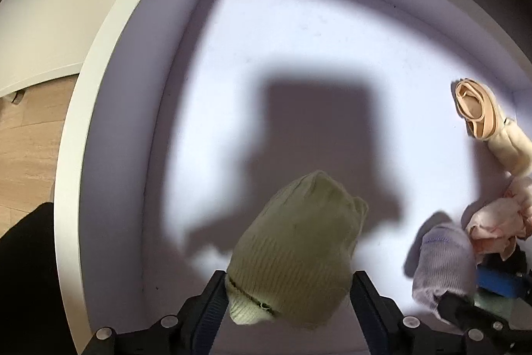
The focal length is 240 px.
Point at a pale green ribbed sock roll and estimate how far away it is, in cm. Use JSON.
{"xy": [295, 251], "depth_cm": 10.2}
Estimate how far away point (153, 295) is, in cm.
15.9
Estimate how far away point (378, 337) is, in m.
0.073
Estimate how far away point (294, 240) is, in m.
0.104
